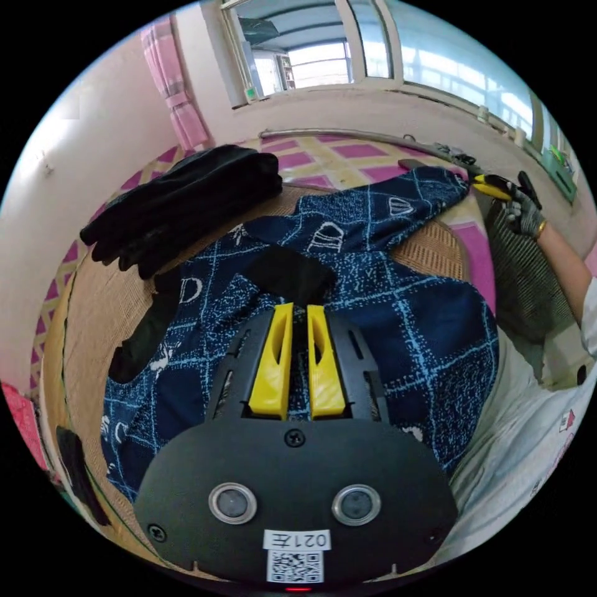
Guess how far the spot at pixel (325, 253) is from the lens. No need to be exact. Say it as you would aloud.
Twenty-five centimetres

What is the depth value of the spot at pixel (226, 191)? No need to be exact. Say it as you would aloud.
Twenty-nine centimetres

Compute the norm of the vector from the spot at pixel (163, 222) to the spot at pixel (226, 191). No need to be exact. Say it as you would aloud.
Fourteen centimetres

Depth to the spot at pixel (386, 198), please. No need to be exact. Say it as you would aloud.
Thirty centimetres

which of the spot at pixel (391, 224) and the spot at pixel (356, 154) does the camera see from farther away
The spot at pixel (356, 154)

